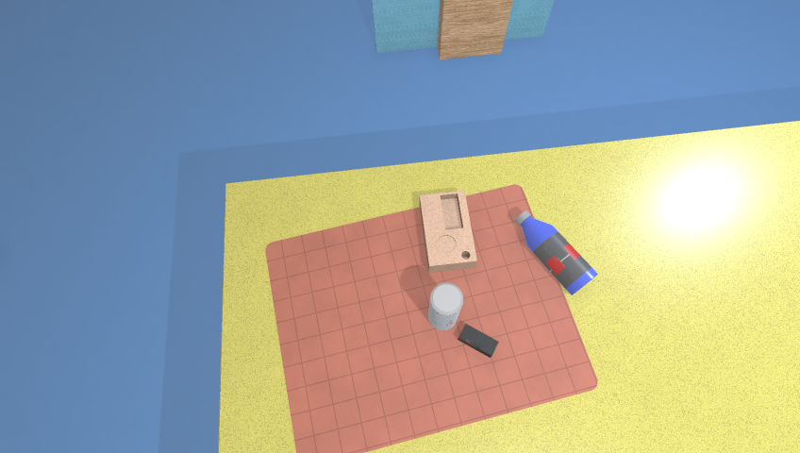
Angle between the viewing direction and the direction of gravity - 23 degrees
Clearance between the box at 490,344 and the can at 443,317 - 0.7 inches
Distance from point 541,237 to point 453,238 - 6.3 inches
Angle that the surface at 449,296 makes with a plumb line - 90 degrees
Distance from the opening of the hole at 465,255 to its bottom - 1.2 inches
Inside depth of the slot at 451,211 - 0.8 inches
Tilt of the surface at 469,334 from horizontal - 0 degrees
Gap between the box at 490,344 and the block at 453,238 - 4.3 inches
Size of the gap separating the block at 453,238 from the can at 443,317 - 2.4 inches
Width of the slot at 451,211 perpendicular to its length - 1.4 inches
